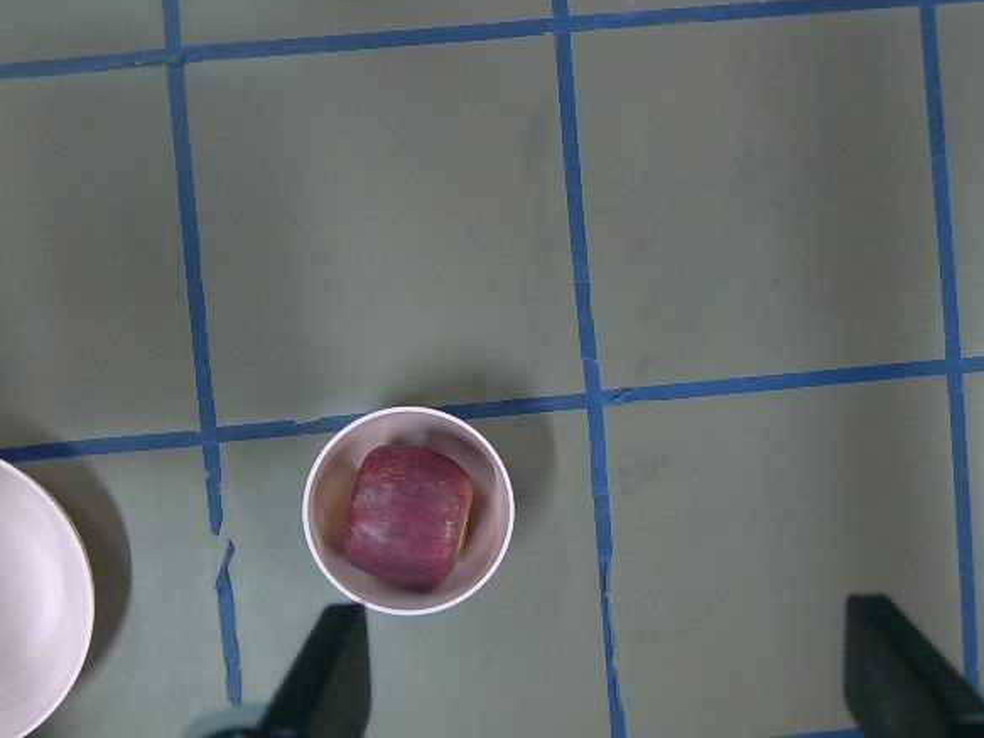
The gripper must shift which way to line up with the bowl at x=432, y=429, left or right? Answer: left
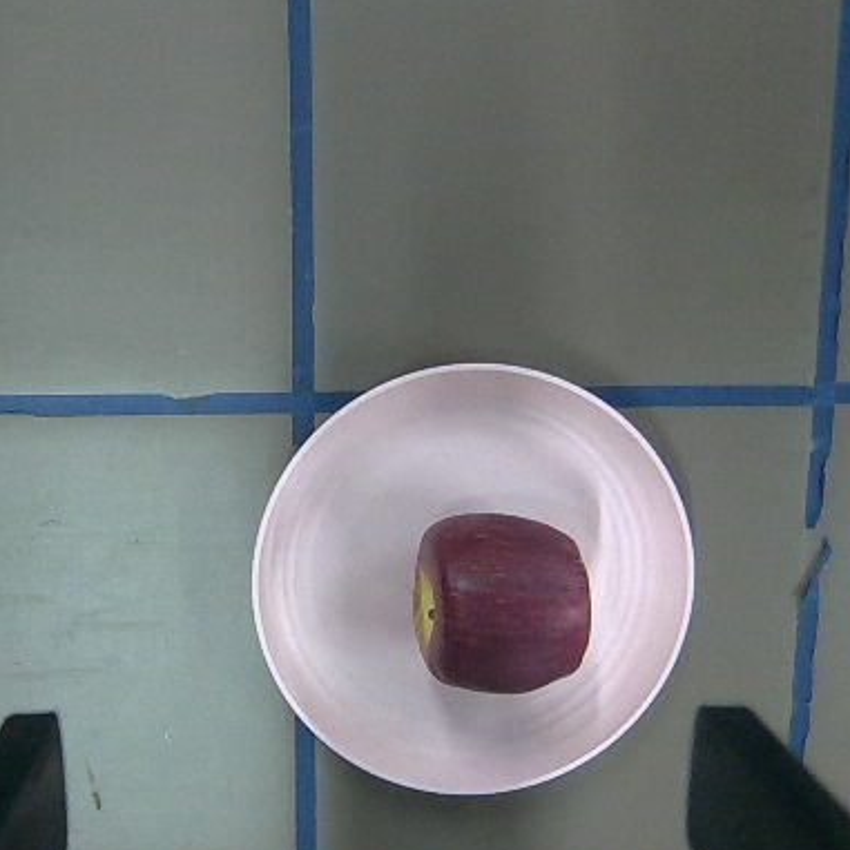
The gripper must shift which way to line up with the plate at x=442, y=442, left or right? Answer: right
